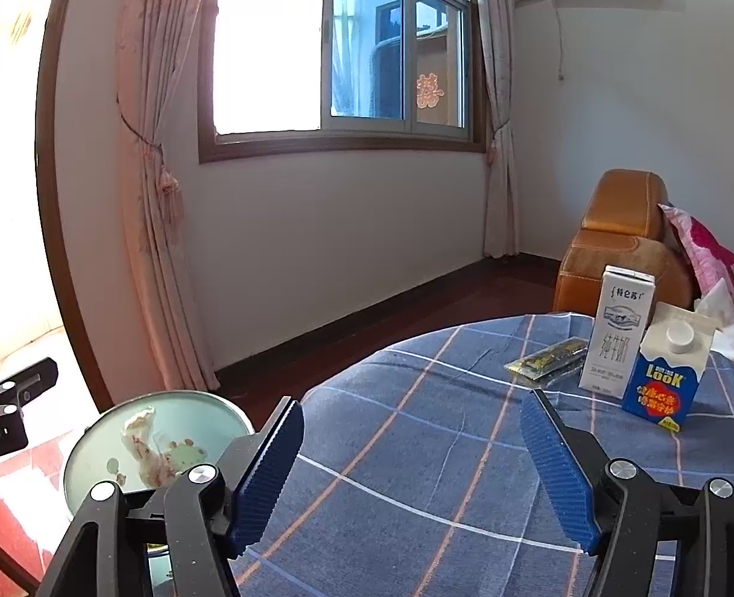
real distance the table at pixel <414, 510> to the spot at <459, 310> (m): 1.880
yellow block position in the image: not in view
